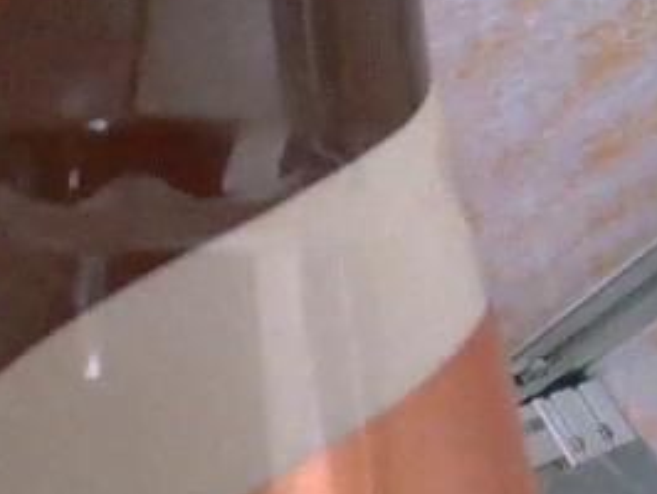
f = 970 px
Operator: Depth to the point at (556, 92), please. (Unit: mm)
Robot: Its depth is about 371 mm.
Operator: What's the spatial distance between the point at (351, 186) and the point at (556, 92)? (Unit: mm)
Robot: They're about 321 mm apart.
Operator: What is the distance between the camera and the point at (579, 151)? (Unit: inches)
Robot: Roughly 17.2 in.
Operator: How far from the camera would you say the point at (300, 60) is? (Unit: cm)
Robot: The point at (300, 60) sits about 6.4 cm away.
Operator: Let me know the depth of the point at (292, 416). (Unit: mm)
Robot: I'd estimate 56 mm.
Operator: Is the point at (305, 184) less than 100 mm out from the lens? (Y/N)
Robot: Y
